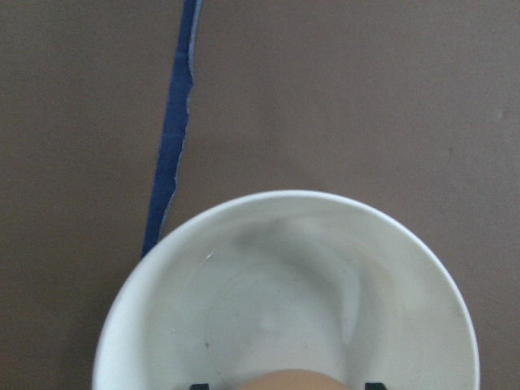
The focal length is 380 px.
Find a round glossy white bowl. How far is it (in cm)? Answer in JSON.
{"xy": [279, 279], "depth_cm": 16.2}
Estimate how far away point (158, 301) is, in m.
0.153
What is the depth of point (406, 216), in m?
0.168
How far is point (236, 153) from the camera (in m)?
0.162
